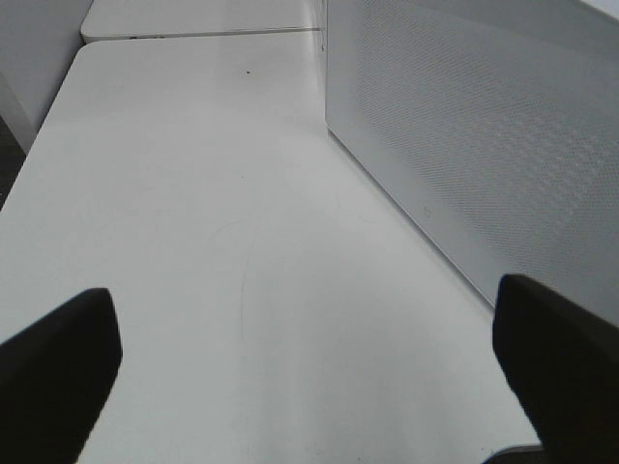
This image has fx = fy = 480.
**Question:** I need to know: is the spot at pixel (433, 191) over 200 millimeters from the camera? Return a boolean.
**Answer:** true

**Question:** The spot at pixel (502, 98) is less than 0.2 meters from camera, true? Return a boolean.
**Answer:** false

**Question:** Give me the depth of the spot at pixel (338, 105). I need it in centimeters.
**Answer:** 49.8 centimeters

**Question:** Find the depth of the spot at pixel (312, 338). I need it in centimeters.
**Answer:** 38.1 centimeters

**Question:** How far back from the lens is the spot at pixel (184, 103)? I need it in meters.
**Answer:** 0.601 meters

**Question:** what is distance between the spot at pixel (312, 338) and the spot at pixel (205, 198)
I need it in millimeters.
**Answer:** 192 millimeters

